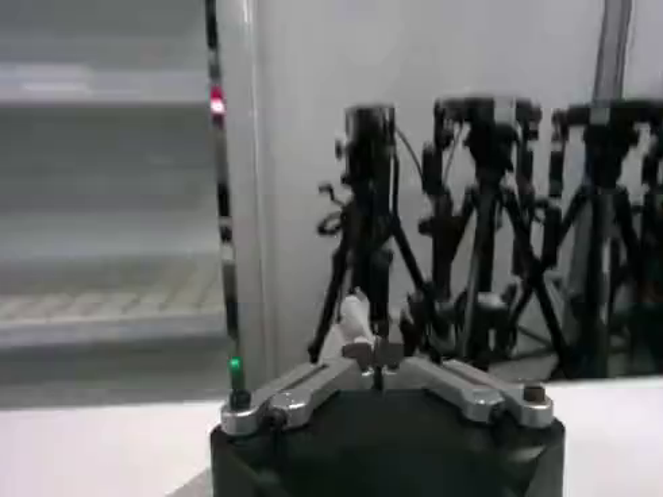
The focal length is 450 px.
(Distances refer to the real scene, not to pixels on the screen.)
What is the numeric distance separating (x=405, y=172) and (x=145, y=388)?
88.5cm

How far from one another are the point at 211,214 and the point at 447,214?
550 millimetres

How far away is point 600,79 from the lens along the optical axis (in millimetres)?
1334

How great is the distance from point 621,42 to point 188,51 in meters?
1.25

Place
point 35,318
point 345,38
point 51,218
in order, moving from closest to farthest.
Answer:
1. point 35,318
2. point 51,218
3. point 345,38

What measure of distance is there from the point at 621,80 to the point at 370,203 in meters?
1.05

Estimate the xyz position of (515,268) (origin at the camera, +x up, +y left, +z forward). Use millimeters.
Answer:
(-46, -433, 1025)

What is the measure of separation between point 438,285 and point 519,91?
0.79m

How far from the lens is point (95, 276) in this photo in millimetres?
939

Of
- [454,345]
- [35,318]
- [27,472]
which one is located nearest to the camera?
[27,472]

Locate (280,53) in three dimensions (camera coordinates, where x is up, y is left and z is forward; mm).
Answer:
(516, 134, 1205)

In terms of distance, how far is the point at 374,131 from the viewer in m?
0.74

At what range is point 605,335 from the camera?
0.86 meters

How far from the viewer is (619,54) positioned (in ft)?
4.30

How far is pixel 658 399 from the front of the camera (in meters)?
0.34

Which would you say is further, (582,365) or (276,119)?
(276,119)

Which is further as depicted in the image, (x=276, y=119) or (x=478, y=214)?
(x=276, y=119)

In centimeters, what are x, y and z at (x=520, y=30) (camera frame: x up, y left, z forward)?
(64.0, -55.7, 128.4)

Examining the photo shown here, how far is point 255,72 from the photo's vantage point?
3.878ft

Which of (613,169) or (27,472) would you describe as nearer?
(27,472)

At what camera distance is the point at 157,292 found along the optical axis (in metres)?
0.85

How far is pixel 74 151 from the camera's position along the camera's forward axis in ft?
3.34

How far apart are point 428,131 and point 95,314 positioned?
98.1 centimetres
